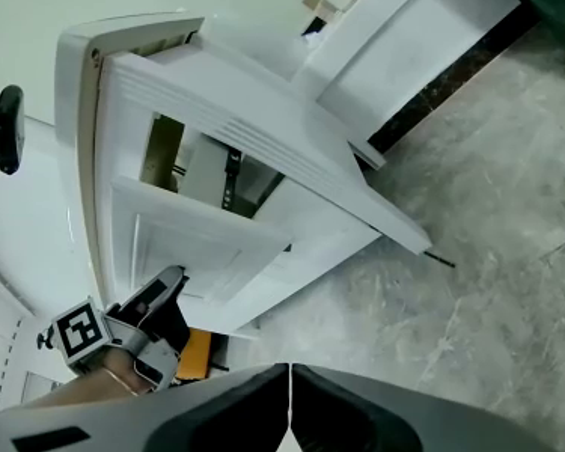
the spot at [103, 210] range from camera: 41.9cm
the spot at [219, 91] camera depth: 32.7cm
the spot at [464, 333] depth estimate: 36.0cm
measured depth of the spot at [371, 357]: 52.3cm
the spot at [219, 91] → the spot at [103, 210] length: 34.0cm
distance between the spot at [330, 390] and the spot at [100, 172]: 47.5cm
